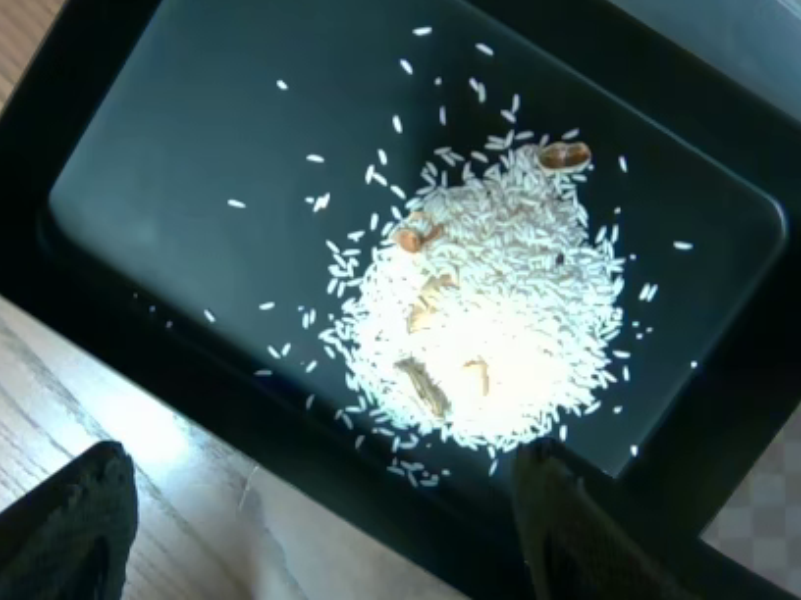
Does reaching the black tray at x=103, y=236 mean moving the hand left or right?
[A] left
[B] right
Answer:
[A] left
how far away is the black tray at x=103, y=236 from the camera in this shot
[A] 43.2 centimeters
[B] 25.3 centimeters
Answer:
[B] 25.3 centimeters
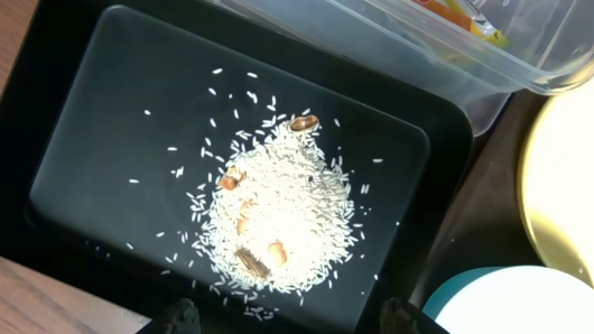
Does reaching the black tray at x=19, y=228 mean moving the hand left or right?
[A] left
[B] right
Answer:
[A] left
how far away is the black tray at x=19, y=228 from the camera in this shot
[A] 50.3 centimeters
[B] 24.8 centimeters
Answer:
[B] 24.8 centimeters
